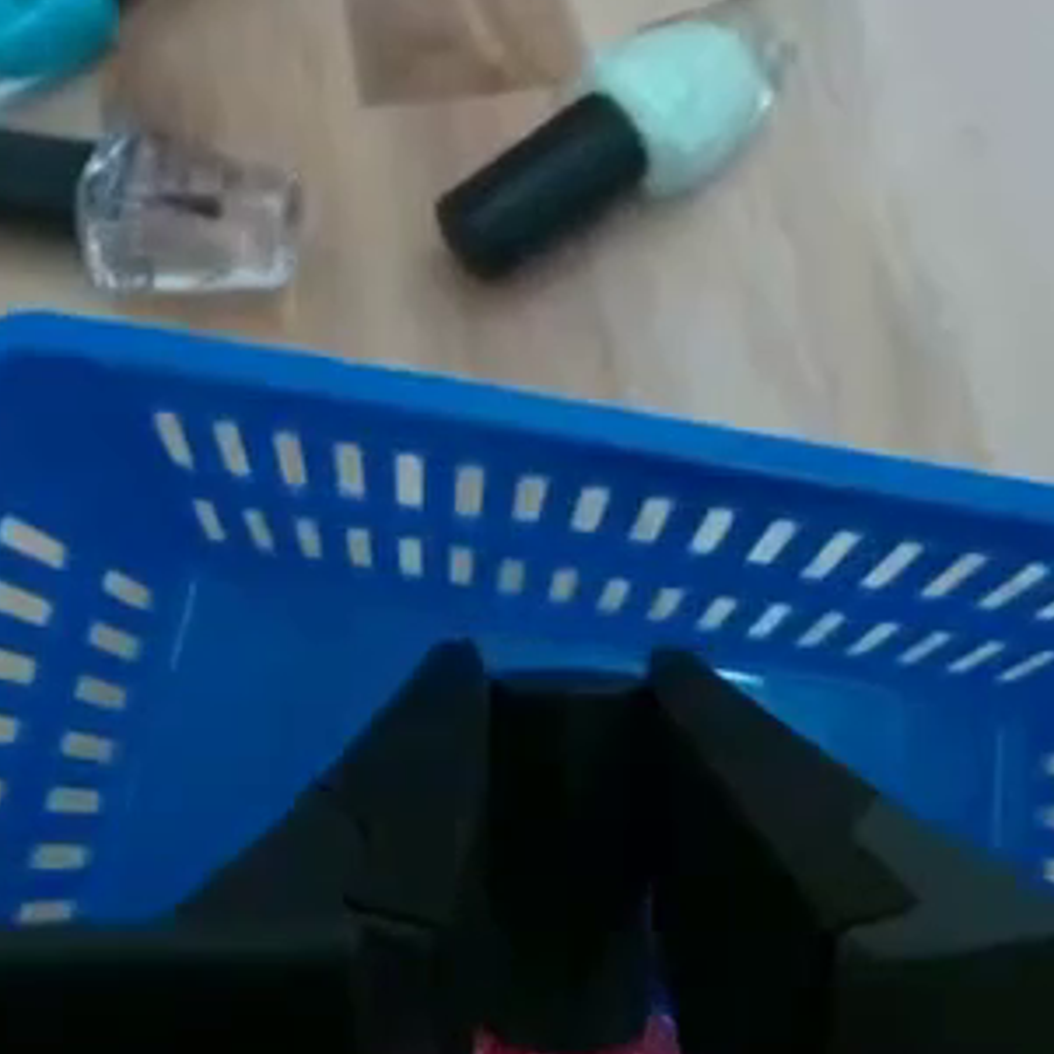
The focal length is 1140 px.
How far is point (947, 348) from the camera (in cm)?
17.8
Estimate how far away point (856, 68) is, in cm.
19.1
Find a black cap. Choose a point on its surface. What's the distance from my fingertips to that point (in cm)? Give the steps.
Where the fingertips would meet: pixel (564, 695), depth ≈ 10.9 cm
Black cap: pixel (551, 183), depth ≈ 16.9 cm
Forward = object depth − fingertip depth = 16.9 − 10.9 = 6.0 cm
Right of the fingertips ≈ 0.4 cm
Down from the fingertips ≈ -6.6 cm
Total distance = √(forward² + right² + down²) = √(6.0² + 0.4² + (-6.6)²) = 8.9 cm
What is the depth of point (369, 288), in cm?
17.8
